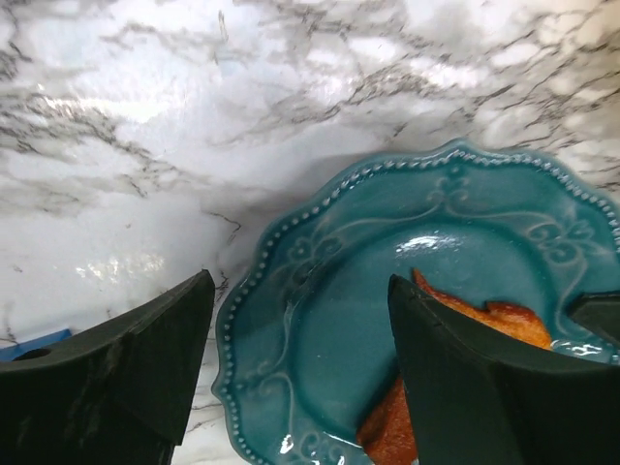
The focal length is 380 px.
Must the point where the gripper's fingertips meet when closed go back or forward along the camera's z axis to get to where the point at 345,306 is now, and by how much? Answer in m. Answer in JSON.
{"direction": "forward", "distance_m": 0.025}

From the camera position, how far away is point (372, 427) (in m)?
0.186

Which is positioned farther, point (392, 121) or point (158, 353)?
point (392, 121)

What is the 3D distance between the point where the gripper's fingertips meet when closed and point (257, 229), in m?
0.037

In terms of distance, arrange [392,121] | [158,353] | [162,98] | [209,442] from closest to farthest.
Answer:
[158,353], [162,98], [392,121], [209,442]

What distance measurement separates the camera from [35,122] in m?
0.142

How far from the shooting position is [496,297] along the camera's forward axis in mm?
184

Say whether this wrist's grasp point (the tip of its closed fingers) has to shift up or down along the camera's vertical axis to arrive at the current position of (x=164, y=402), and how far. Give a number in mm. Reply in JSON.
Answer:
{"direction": "down", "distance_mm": 27}

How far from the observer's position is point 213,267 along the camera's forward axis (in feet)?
0.568

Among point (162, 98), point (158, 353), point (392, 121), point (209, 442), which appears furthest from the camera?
point (209, 442)

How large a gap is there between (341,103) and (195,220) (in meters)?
0.081

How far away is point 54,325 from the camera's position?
0.546ft

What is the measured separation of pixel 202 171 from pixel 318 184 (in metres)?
0.050

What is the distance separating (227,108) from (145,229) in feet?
0.203

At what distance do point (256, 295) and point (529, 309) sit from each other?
134 millimetres

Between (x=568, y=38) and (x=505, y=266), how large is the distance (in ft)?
0.360

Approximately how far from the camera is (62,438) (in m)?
0.065

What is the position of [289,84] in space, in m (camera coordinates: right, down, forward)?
(-0.010, -0.063, 0.156)

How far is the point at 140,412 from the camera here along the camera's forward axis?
91 millimetres

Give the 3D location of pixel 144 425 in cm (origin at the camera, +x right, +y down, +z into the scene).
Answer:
(-4.1, 4.6, 9.2)

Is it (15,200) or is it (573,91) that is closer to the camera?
(15,200)

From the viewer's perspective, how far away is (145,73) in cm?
14.5

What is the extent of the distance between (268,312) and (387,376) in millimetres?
70

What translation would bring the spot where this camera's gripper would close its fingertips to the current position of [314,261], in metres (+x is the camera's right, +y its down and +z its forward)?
(0.007, -0.009, 0.010)

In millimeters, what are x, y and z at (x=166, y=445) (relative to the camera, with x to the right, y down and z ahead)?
(-41, 58, 105)

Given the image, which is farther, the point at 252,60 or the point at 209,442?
the point at 209,442

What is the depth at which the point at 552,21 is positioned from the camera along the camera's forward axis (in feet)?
0.558
